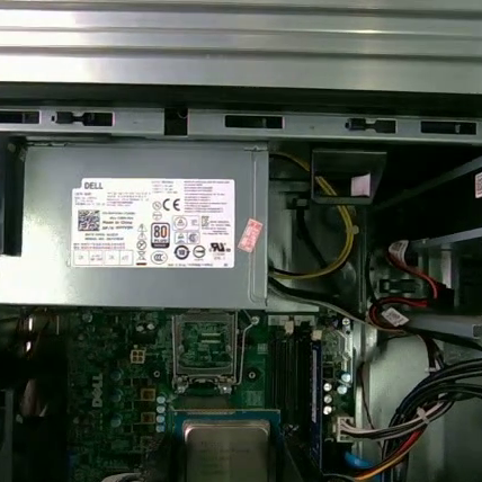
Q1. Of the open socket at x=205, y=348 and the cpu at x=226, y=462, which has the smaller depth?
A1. The cpu

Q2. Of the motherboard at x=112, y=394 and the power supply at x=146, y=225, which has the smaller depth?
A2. The power supply

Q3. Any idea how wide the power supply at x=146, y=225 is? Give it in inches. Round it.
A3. About 3 in

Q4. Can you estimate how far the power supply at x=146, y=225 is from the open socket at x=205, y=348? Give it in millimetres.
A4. About 163 mm

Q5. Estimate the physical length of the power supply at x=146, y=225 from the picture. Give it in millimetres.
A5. About 114 mm

